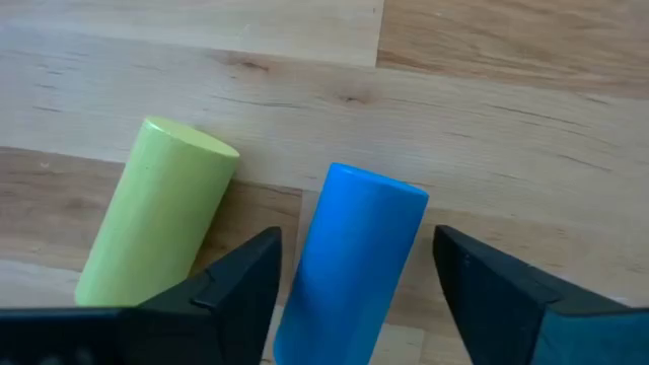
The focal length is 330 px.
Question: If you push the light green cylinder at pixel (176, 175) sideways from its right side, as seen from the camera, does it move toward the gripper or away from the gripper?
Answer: Away from the gripper.

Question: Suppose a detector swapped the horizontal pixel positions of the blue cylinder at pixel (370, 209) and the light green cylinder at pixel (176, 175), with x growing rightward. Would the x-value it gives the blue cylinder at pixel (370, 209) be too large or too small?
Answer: Too small.

